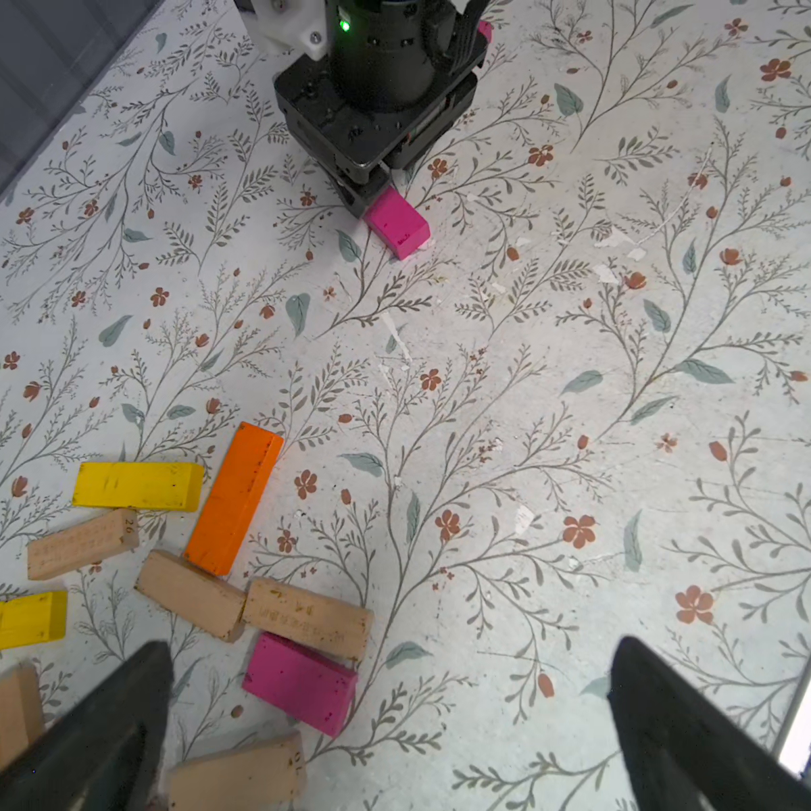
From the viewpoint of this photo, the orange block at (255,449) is 29.8 cm away.
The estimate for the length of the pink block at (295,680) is 6.1 cm.
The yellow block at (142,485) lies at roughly 30.7 cm from the camera.
